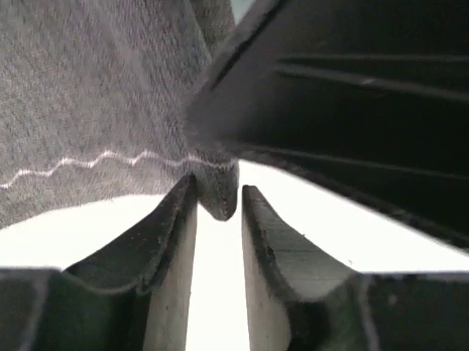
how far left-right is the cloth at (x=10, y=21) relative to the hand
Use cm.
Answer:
Left: 7.2 cm
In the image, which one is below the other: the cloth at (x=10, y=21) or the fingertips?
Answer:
The fingertips
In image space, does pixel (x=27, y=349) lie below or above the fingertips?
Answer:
Below
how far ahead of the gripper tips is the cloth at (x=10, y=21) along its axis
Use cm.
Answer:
4.8 cm
